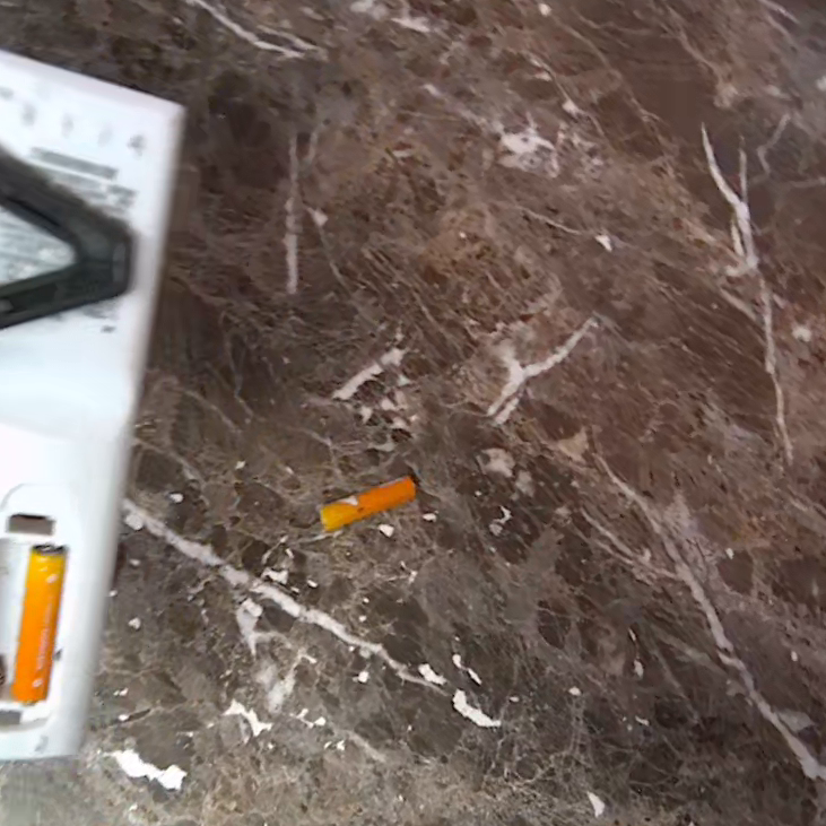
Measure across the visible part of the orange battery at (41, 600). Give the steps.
True span ≈ 4.5 cm
Opposite edges: (28, 702), (49, 545)
Span in pixels = sqrt((49 - 28)^2 + (702 - 545)^2) = 158 px
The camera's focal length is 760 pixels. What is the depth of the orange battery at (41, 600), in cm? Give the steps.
Depth = focal length * true span / span in pixels = 760 * 4.5 / 158 = 21.6 cm
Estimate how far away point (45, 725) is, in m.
0.22
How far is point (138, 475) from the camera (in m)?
0.34
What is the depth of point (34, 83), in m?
0.18
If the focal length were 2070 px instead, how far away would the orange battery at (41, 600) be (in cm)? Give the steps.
Depth = focal length * true span / span in pixels = 2070 * 4.5 / 158 = 59.0 cm
